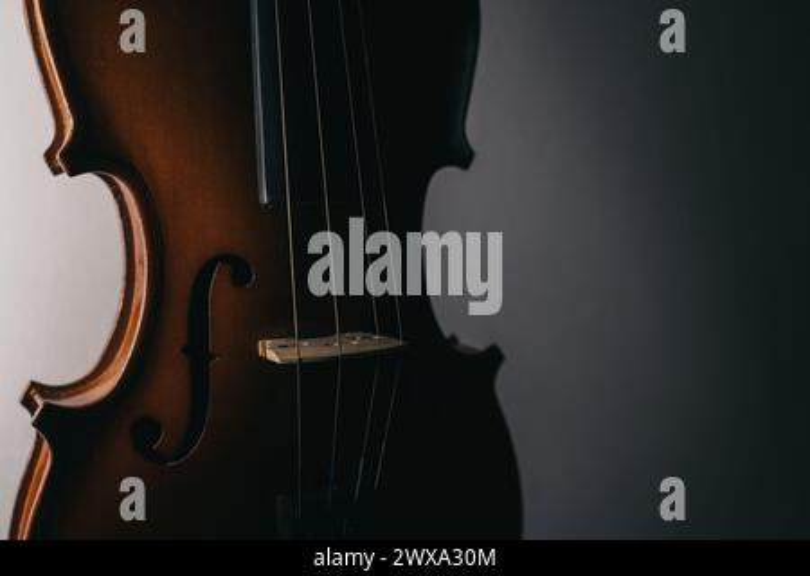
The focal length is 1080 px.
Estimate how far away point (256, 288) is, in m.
0.32
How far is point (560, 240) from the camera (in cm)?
45.6
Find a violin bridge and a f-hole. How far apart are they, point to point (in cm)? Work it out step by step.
Violin bridge: pixel (326, 348), depth: about 32.5 cm
F-hole: pixel (197, 364), depth: about 31.5 cm
Difference in the image plane: about 3.7 cm
Depth difference = 32.5 - 31.5 = 1.0 cm
Total distance = sqrt(difference in the image plane^2 + depth difference^2) = sqrt(3.7^2 + 1.0^2) = 3.8 cm
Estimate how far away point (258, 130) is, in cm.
32.3
